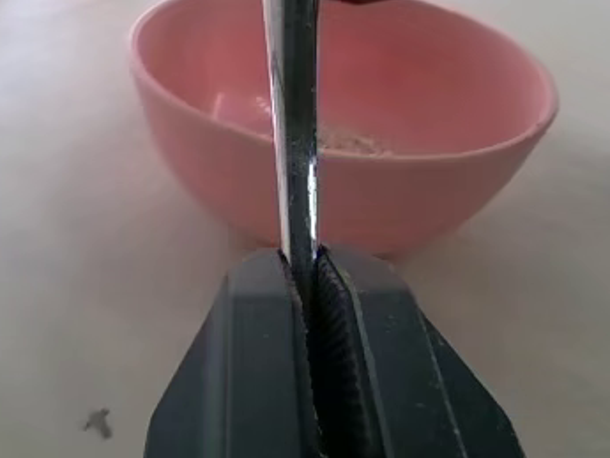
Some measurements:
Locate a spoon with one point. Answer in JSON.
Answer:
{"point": [283, 62]}
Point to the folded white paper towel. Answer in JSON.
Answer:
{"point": null}
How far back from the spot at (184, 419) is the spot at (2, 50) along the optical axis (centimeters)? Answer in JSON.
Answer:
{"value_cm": 26.3}
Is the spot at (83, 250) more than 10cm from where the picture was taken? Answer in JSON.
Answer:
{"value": true}
